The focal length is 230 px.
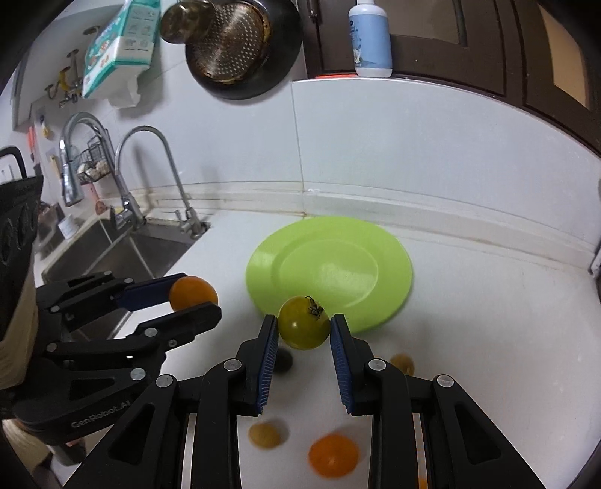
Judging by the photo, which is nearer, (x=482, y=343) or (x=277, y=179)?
(x=482, y=343)

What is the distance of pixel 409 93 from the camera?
24.3 cm

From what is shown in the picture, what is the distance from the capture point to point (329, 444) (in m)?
0.132

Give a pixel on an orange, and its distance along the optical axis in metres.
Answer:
[191,290], 0.139 metres

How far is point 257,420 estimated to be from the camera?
17.7 centimetres

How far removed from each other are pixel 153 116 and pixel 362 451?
2.325 feet

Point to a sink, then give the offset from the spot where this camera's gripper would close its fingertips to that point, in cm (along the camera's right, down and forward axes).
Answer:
(124, 255), offset (-45.0, -4.4, 32.6)

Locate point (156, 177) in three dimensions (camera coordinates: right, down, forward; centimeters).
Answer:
(-41.7, -23.0, 53.3)

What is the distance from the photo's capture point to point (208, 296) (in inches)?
5.72

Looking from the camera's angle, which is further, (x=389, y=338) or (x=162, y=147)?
(x=162, y=147)

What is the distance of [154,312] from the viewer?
28.8 centimetres

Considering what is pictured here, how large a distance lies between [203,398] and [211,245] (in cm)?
37.3

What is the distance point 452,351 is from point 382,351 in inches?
3.33

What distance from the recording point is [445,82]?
0.799ft

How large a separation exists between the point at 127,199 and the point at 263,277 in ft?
1.675

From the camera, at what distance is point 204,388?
0.061 metres

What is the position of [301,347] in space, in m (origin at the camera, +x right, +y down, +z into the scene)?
(-0.001, 0.046, 0.114)

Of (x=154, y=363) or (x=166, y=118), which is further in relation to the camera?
(x=166, y=118)

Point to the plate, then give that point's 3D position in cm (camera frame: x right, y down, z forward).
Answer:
(337, 270), at (4.6, 1.6, 31.1)

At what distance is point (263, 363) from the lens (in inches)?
3.25

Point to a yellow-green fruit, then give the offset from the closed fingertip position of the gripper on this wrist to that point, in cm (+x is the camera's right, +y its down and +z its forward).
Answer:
(302,321), offset (-0.2, -0.6, -2.0)
